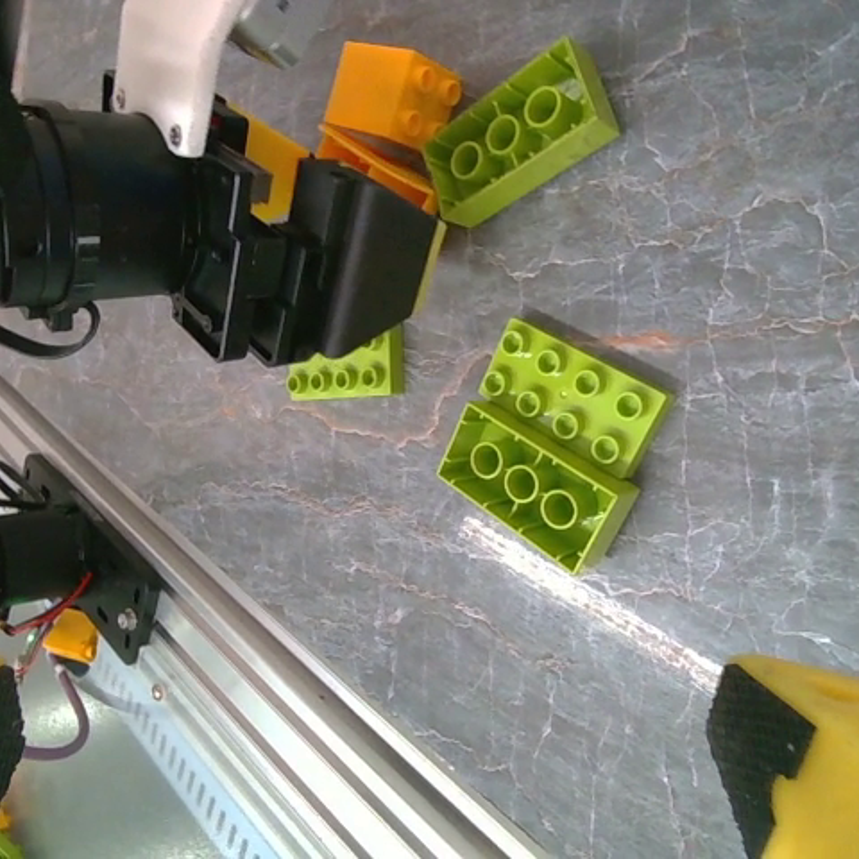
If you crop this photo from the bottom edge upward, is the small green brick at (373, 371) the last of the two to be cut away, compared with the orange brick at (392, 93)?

no

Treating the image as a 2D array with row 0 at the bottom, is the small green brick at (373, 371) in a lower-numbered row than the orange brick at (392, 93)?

yes

